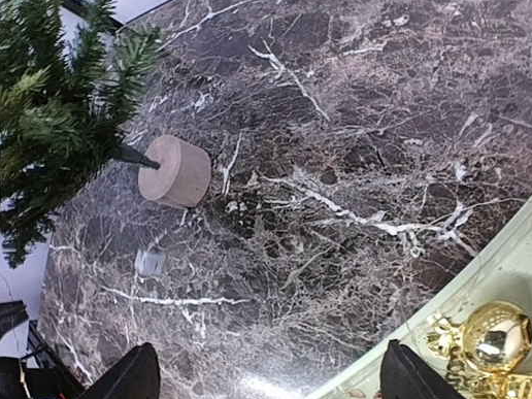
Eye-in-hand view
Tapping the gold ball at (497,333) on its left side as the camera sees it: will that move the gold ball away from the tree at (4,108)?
yes
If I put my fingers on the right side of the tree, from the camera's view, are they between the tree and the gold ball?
yes
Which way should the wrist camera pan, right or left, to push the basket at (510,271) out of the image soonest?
left
